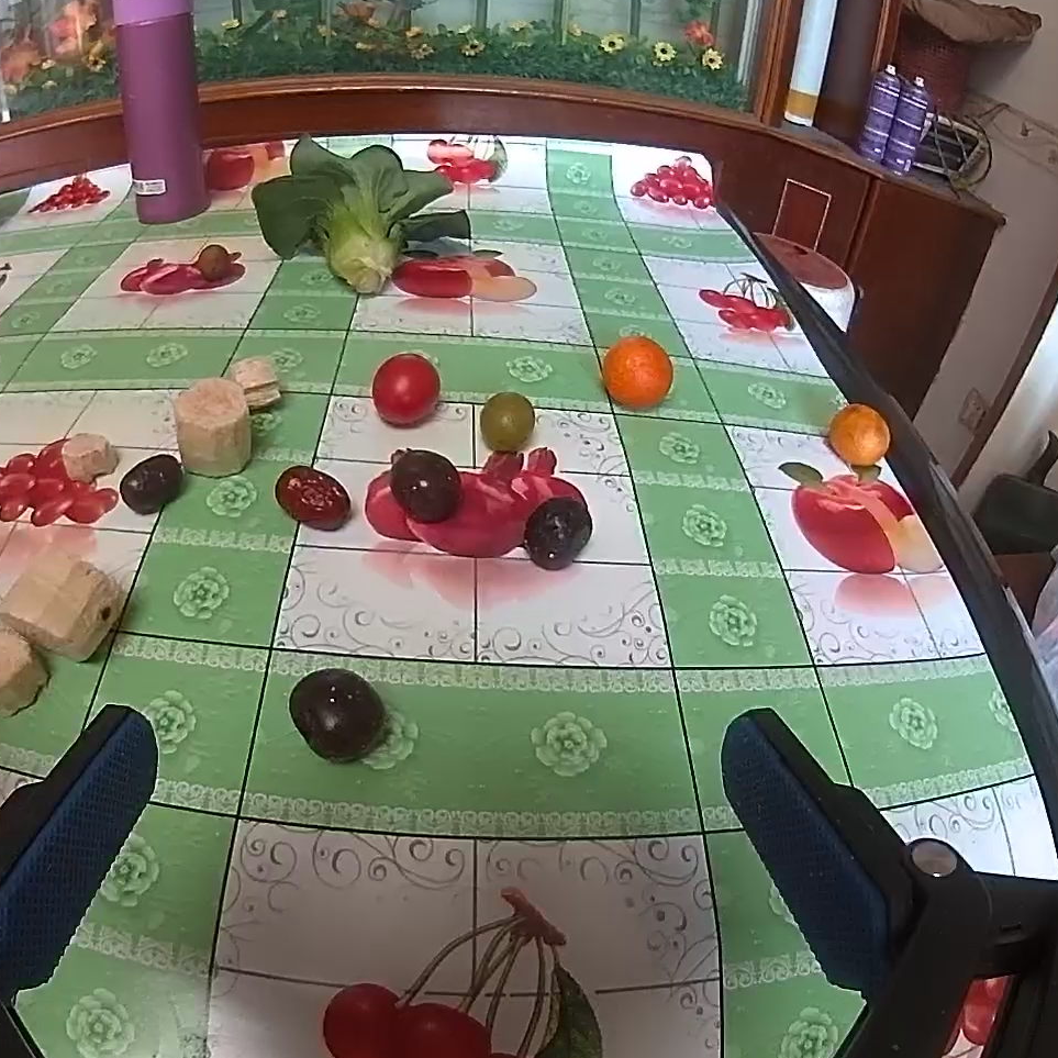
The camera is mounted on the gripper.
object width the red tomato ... 3 cm
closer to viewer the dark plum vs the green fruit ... the dark plum
